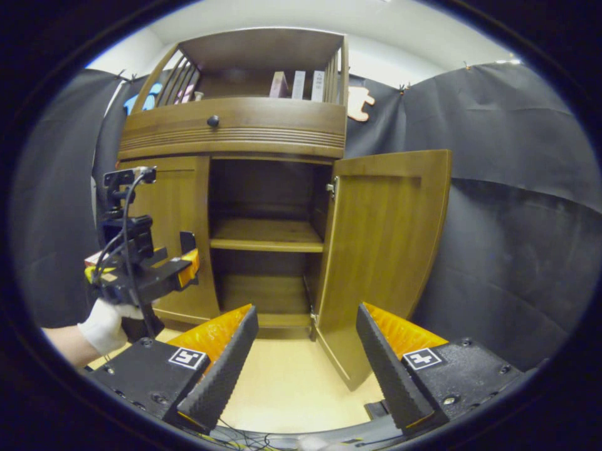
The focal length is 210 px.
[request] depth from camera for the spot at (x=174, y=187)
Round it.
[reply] about 15 in
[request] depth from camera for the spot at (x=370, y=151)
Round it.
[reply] about 40 in
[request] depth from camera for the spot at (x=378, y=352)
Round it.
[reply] about 3 in
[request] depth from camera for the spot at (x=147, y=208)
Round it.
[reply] about 15 in
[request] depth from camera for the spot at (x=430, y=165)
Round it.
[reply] about 7 in
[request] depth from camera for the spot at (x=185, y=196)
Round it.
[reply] about 16 in
